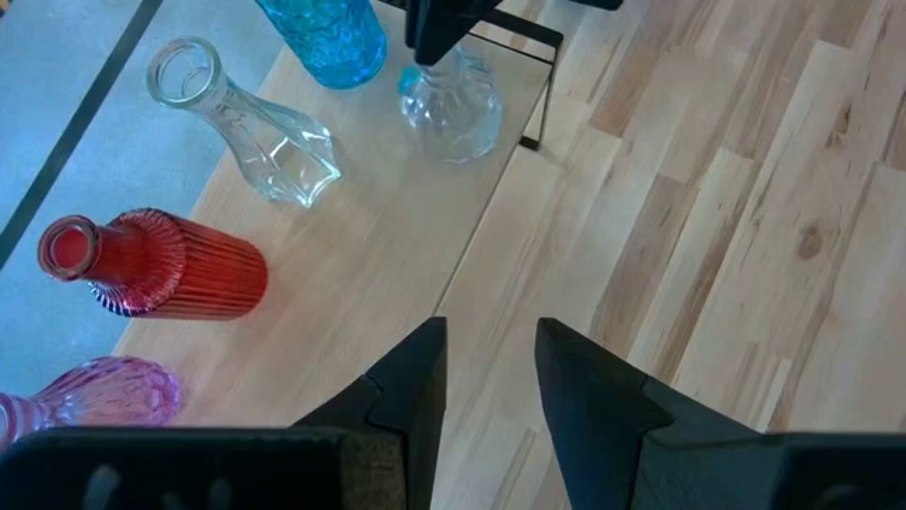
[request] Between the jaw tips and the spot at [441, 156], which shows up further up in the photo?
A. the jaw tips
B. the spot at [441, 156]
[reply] B
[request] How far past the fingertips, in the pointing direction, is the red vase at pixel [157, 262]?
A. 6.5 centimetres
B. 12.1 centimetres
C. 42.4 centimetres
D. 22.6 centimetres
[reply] B
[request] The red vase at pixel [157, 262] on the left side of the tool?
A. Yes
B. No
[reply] A
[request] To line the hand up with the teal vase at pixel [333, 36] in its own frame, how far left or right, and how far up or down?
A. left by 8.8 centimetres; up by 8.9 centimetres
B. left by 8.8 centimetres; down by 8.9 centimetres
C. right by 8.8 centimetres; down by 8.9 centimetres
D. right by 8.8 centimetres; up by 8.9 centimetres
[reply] A
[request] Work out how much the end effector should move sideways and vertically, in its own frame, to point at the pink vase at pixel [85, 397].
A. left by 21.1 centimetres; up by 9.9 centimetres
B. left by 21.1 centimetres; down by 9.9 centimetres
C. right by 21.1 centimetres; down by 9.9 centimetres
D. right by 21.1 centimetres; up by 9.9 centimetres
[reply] B
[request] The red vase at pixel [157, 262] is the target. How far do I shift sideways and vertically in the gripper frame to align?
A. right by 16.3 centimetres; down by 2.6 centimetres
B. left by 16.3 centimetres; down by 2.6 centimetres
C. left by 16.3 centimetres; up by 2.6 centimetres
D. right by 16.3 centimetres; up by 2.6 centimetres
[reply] B
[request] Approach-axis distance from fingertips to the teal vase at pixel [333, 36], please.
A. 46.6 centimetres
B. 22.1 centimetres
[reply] B
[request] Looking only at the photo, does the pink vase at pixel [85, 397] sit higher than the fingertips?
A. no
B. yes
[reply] A
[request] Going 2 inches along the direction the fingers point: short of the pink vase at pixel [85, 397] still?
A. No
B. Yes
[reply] B
